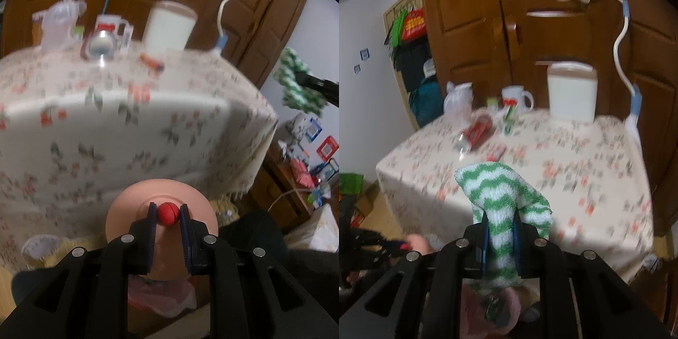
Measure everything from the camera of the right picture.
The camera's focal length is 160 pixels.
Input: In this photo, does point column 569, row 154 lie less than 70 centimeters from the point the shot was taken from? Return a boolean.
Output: True
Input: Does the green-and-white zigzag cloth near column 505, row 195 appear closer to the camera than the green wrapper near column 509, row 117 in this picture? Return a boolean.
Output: True
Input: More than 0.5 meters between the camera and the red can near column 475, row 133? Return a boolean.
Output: False
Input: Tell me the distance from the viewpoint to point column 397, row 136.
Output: 174.5 centimeters
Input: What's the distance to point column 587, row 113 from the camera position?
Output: 44.7 centimeters
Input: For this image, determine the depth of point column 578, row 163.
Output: 32.5 centimeters
